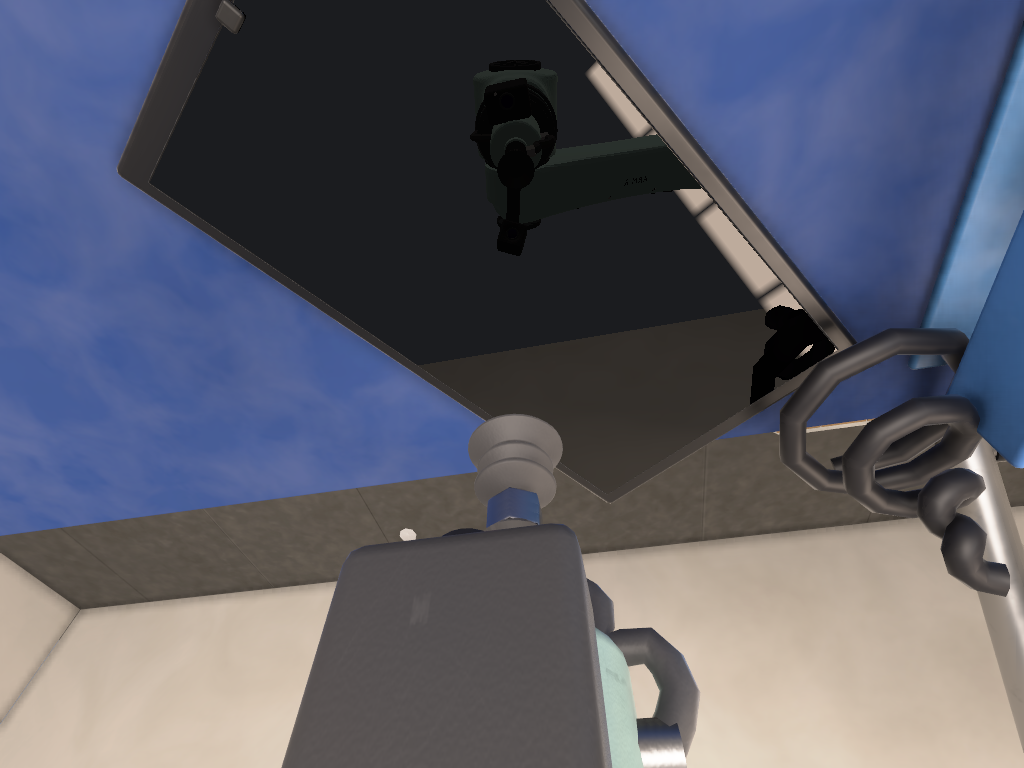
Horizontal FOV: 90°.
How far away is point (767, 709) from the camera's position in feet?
4.115

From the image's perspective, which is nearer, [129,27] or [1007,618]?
[129,27]

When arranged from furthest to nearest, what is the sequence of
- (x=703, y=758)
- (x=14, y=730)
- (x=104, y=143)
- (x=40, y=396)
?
(x=14, y=730)
(x=703, y=758)
(x=40, y=396)
(x=104, y=143)

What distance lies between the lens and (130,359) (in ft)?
0.953

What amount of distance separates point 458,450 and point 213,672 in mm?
1811

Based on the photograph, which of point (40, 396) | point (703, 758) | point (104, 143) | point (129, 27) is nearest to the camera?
point (129, 27)

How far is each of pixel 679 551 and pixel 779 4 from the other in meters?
1.650

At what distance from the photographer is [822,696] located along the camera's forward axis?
4.109 ft

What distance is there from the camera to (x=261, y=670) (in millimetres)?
1597

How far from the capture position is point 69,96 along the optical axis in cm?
20.9

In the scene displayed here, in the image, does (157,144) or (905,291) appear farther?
(905,291)

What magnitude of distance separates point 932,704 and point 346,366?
5.273ft

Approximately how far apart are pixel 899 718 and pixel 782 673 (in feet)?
0.803

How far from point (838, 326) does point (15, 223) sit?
410 millimetres

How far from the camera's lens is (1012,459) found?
225 millimetres

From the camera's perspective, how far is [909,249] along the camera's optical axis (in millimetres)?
247

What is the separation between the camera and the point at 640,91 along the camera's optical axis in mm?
199

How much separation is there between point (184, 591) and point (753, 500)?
1.984 metres

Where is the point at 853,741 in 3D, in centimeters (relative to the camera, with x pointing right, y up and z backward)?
(78.8, -82.5, -117.4)

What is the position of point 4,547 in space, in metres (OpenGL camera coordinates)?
(-1.687, -0.543, -1.690)

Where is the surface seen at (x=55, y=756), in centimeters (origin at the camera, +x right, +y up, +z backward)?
(-136.1, -111.1, -151.6)

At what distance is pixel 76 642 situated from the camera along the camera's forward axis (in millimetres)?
1820

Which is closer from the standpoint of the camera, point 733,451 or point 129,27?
point 129,27
